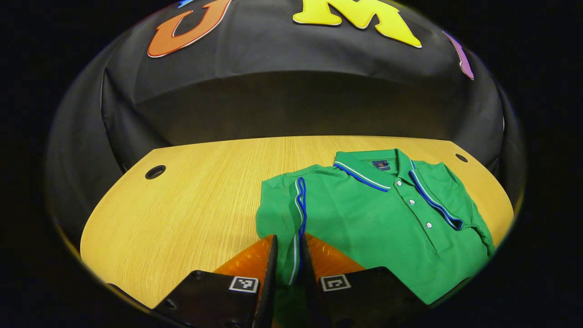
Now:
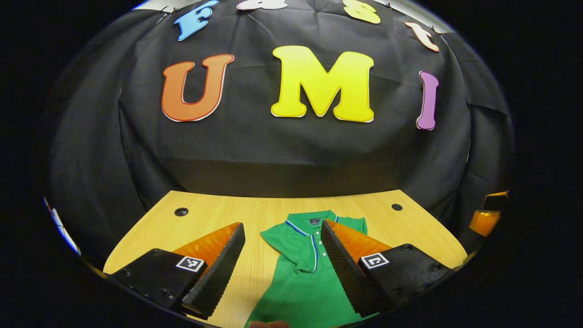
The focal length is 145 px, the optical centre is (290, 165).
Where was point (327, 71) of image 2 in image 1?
out of view
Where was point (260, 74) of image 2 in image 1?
out of view
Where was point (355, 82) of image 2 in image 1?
out of view
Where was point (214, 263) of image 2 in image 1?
on the gripper
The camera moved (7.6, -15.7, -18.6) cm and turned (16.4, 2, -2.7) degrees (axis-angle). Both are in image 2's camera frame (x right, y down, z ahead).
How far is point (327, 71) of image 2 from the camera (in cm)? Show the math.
In image 1: out of view, so can't triangulate
Depth ≈ 32.3 cm
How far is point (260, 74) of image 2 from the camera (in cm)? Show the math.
In image 1: out of view, so can't triangulate
Depth ≈ 32.3 cm
